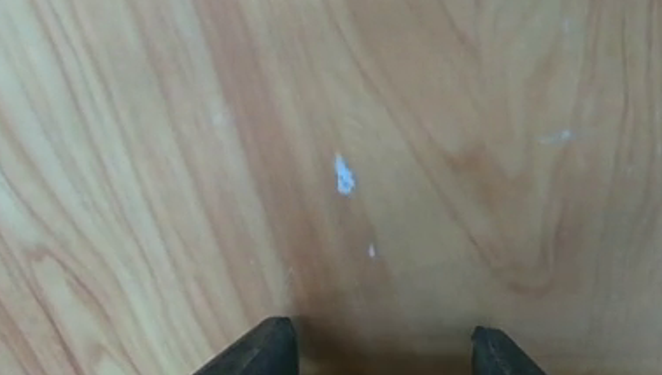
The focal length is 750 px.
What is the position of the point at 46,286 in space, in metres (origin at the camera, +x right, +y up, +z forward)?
(-0.056, -0.020, 0.155)

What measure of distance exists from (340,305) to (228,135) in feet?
0.129

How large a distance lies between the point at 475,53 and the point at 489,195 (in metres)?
0.026

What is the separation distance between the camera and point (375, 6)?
0.123 meters

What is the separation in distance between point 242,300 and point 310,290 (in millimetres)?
14

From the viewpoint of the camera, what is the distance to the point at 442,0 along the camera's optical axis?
0.398 feet

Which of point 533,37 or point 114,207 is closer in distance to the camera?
point 533,37

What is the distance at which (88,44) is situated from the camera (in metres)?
0.133

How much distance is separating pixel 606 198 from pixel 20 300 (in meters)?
0.117

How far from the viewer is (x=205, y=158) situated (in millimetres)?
138

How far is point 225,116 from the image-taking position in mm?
135

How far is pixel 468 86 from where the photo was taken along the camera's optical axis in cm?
12.6

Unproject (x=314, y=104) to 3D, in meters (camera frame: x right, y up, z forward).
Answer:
(-0.002, 0.014, 0.131)

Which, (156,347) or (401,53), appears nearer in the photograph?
(401,53)

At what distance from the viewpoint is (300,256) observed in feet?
0.472

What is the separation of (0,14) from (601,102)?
0.101m

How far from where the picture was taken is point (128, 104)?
0.446 ft

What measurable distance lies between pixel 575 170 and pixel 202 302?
0.076 metres

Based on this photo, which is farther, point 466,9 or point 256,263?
point 256,263

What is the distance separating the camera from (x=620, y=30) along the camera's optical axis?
0.389 ft

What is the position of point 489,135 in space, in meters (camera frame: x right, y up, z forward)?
(0.028, 0.009, 0.129)
